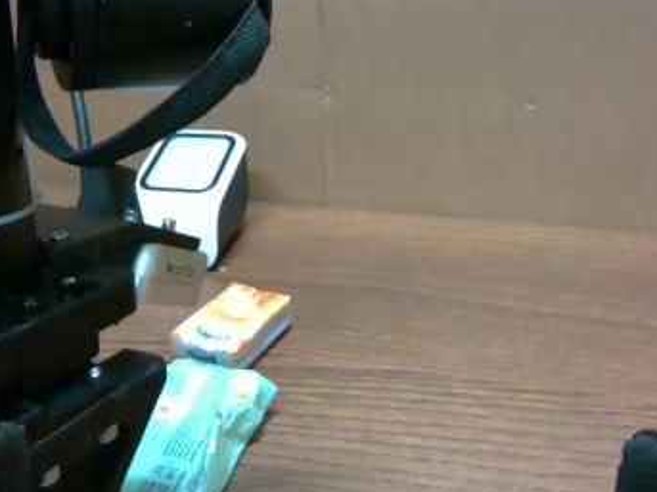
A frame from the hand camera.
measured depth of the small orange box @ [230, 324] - 41cm
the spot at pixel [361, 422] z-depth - 37cm
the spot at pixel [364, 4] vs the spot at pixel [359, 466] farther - the spot at pixel [364, 4]
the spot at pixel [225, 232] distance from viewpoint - 54cm
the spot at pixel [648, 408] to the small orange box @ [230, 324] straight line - 26cm
